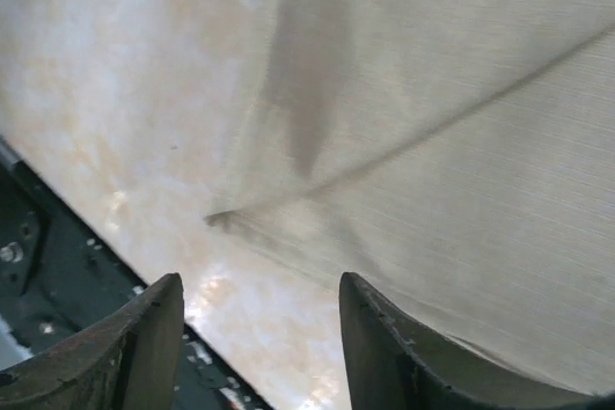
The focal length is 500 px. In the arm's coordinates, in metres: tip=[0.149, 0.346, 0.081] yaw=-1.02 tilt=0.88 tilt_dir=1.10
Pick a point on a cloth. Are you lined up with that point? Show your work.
Cloth: pixel (497, 149)
Where the gripper would land if lowered vertically: (353, 242)
Offset right in the picture ≈ 0.053 m
Offset up in the picture ≈ 0.039 m
Picture right, in the arm's axes = (cos(yaw), sin(yaw)) = (cos(-1.02), sin(-1.02)) = (0.523, -0.852)
Picture up, in the arm's axes = (-sin(yaw), cos(yaw)) = (0.852, 0.523)
Move = offset right × picture right + offset up × picture up = 0.053 × (0.523, -0.852) + 0.039 × (0.852, 0.523) = (0.061, -0.025) m
Goal = tip + move = (0.149, 0.346) + (0.061, -0.025) = (0.210, 0.321) m
Distance to move = √(0.061² + (-0.025)²) = 0.066 m
Lined up (within 0.02 m)? 0.066 ≥ 0.02, so no
